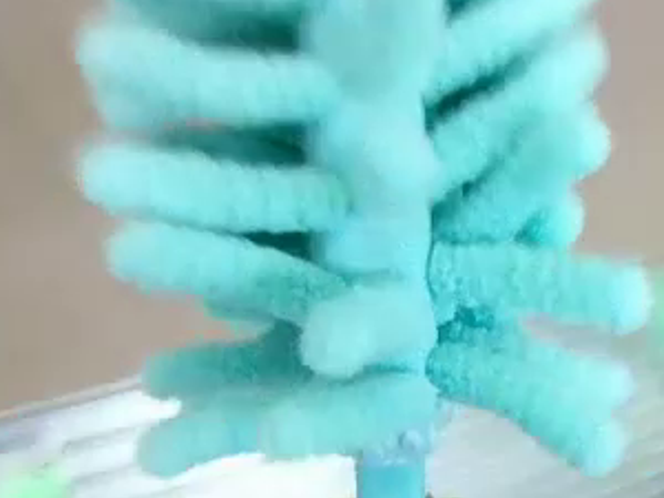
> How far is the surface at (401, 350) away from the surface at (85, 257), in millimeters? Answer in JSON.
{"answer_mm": 273}
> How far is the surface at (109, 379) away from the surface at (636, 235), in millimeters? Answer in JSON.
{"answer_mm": 318}
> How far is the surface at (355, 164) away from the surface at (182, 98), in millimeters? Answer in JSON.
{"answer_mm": 21}
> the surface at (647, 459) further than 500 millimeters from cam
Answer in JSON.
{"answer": true}
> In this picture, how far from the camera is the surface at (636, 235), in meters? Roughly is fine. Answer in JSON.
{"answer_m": 0.47}
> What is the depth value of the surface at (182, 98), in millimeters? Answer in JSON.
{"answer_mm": 90}
